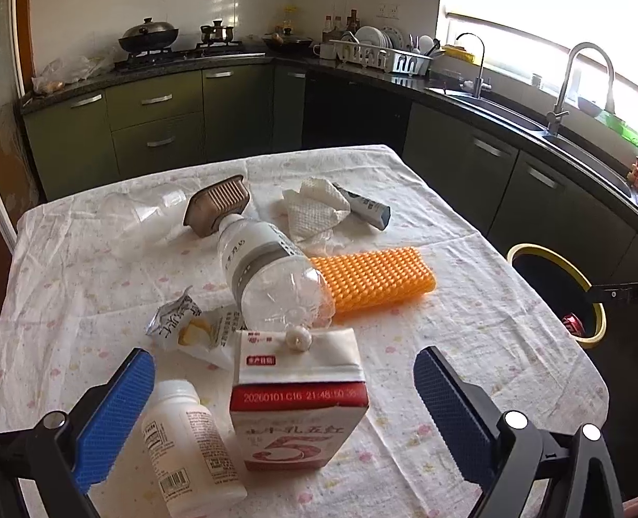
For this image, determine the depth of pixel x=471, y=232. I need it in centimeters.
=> 40.9
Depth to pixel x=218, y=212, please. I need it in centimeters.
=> 31.0
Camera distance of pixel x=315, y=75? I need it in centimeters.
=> 123.0
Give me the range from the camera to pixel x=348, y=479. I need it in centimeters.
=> 17.0
